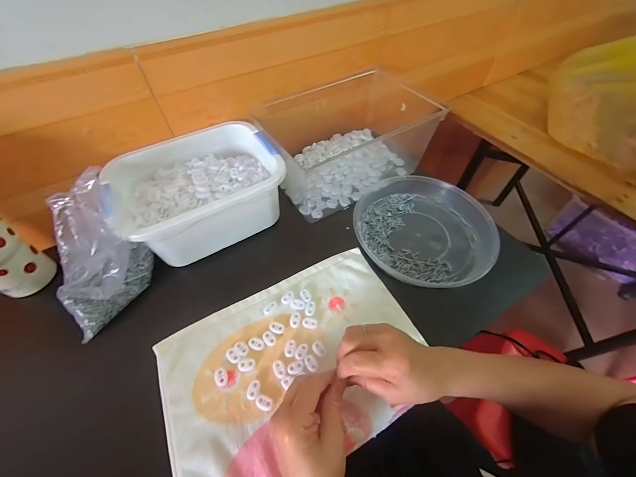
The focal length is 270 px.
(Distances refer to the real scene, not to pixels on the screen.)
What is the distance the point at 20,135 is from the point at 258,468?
1.739 ft

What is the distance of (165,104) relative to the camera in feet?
1.403

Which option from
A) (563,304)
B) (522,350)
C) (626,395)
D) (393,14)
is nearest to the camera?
(626,395)

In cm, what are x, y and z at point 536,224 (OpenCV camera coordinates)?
(100.7, -6.5, 123.6)

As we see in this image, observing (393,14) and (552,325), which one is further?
(552,325)

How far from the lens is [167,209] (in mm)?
409

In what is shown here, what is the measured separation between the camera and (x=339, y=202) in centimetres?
52.8

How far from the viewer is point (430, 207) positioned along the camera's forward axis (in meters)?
0.525

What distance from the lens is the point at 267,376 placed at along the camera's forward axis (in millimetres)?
349

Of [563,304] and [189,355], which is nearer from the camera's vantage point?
[189,355]

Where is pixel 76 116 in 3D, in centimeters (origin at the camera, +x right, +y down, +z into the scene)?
(-35.2, -17.9, 39.2)

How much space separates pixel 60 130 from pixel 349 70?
20.18 inches

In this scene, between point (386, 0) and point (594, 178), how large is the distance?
0.592 metres

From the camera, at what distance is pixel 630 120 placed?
573 mm

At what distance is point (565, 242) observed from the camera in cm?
136.3

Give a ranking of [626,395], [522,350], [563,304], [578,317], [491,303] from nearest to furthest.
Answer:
1. [626,395]
2. [522,350]
3. [578,317]
4. [563,304]
5. [491,303]

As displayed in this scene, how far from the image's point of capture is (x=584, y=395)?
289mm

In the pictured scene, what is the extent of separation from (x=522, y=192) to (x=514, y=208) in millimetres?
163

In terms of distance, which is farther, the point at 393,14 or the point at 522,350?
the point at 522,350

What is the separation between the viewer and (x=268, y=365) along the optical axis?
0.358 meters

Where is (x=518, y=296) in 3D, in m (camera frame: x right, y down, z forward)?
(0.947, 0.276, 1.266)

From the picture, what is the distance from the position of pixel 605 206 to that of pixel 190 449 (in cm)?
84.6

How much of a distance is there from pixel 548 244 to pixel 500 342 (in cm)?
77.6
